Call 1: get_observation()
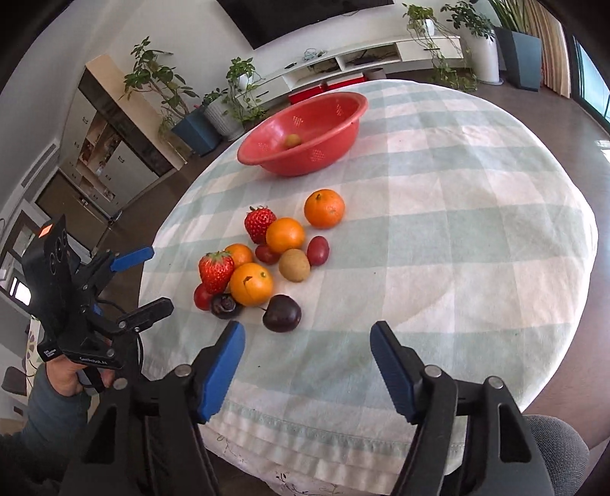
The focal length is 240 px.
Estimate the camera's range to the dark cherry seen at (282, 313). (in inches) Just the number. 6.8
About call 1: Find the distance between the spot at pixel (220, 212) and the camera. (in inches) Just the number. 13.6
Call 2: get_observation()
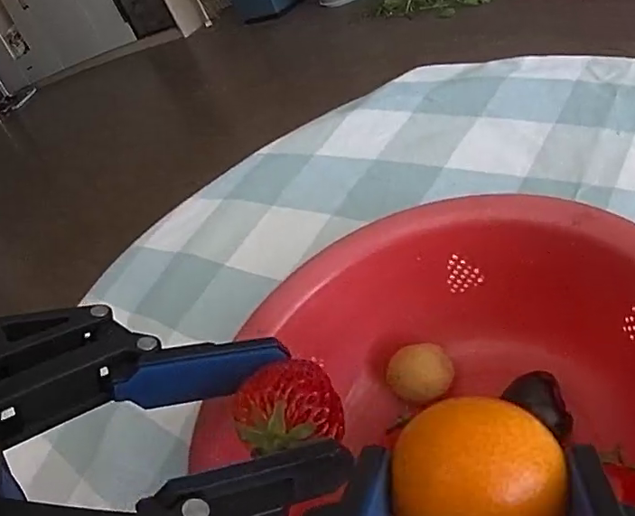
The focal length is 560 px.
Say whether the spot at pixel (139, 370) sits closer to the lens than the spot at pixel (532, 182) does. yes
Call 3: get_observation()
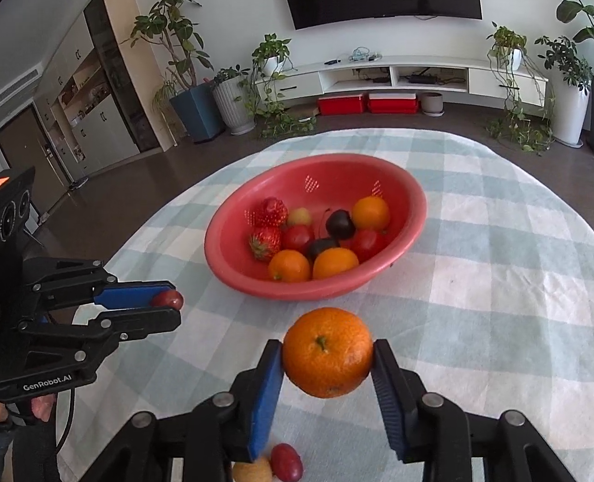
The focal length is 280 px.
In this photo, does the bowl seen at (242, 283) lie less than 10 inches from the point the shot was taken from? yes
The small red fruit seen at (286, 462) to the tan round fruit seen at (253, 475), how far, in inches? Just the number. 0.9
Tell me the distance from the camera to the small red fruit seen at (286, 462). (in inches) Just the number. 5.2
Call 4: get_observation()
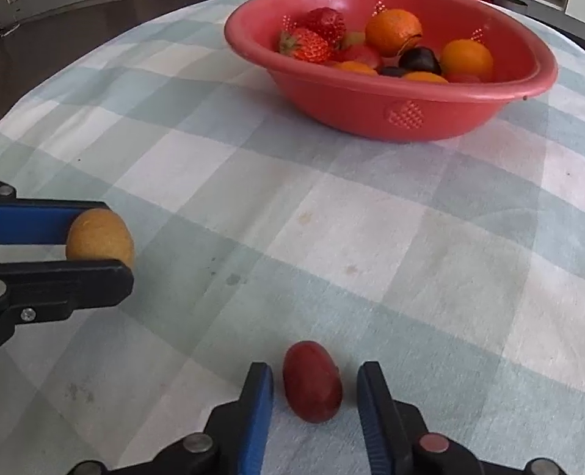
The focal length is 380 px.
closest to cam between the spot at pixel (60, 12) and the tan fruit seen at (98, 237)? tan fruit seen at (98, 237)
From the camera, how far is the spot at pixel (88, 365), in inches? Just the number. 5.3
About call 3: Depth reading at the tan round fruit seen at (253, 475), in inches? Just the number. 4.9
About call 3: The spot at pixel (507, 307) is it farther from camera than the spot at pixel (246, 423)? yes
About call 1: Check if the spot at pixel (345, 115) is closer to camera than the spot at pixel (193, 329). no
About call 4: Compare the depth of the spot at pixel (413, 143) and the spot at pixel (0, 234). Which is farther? spot at pixel (413, 143)
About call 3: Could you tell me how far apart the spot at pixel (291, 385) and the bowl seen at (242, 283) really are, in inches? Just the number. 3.3
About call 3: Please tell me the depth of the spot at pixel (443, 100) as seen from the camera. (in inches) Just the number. 69.4
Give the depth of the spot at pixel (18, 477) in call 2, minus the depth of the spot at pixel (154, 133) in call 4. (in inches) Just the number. 3.8
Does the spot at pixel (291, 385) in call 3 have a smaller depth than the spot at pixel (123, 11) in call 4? yes
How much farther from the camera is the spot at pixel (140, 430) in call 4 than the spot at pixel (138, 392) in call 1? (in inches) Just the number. 2.3
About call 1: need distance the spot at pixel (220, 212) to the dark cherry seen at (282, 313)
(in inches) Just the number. 9.4
